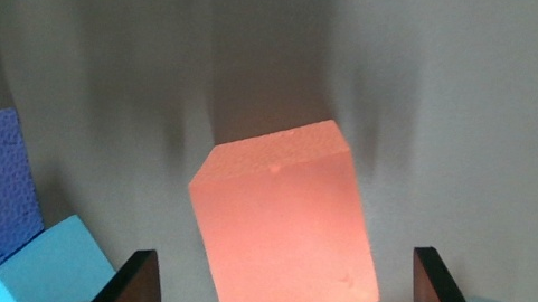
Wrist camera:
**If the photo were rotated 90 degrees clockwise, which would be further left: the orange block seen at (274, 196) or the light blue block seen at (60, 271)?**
The light blue block.

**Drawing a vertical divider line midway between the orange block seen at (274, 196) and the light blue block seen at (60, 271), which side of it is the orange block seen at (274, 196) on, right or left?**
Right.

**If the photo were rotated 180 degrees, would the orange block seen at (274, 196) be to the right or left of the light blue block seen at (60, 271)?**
Left.

